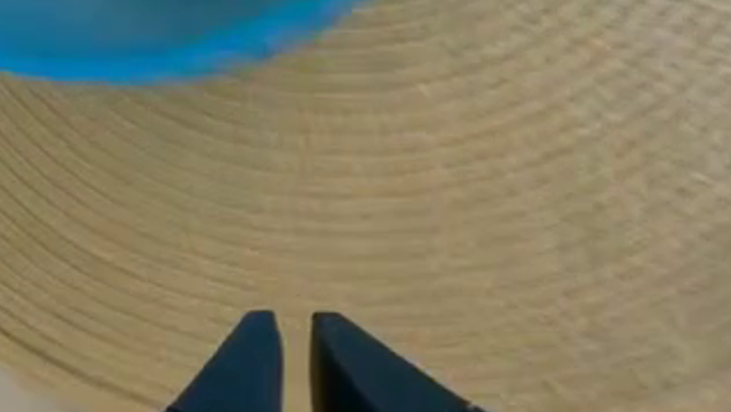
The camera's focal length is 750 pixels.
What's the z-distance of the spot at (584, 172) from the camera?
It's 18cm away.
Report the point-to-point distance between the round woven placemat @ (542, 160) and the spot at (646, 387).
It's about 5cm.
Range to the round woven placemat @ (542, 160)?
Depth: 18cm.
How far is the spot at (47, 174) from where the picture was taken?
It's 19cm away.
Please compute the straight-line distance between the spot at (311, 309) and the spot at (135, 112).
Best guess: 7cm.
